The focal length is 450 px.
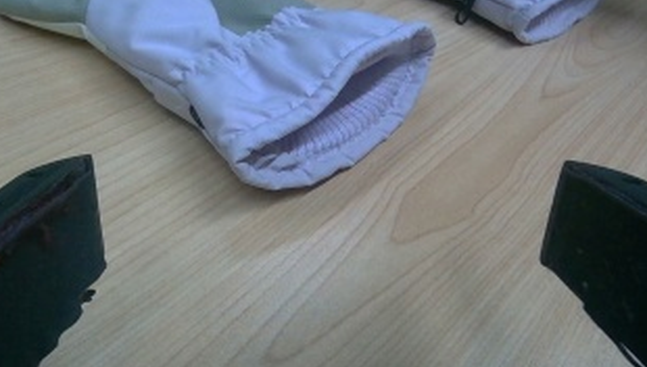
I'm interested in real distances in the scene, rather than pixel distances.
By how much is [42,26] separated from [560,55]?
0.290 m

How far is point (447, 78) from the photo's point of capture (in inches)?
9.47

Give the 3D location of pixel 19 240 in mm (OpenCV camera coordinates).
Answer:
(-44, 8, 62)

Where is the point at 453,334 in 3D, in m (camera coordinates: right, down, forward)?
(0.037, 0.044, 0.138)

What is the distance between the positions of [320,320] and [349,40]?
10.1 cm

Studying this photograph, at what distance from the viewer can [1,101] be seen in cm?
19.2

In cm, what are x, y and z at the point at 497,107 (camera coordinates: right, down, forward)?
(8.3, -3.7, 22.5)

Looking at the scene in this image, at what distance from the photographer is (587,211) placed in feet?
0.271

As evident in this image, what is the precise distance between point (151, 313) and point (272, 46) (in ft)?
0.352

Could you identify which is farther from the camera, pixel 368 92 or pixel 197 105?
pixel 368 92

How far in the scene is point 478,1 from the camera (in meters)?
0.278

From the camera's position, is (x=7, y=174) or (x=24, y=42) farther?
(x=24, y=42)

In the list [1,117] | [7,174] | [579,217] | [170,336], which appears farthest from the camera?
[1,117]

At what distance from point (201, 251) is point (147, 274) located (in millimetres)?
18

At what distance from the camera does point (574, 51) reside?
10.73 inches

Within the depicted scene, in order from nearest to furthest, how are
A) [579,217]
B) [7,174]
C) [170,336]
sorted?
1. [579,217]
2. [170,336]
3. [7,174]

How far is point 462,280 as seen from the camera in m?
0.152

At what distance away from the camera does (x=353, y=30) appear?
17.6 cm

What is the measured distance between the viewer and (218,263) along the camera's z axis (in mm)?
145

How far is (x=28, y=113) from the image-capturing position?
0.188 metres

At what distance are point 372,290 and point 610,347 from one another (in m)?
0.069

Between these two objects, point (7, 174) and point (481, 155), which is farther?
point (481, 155)

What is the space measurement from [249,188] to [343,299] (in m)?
0.056
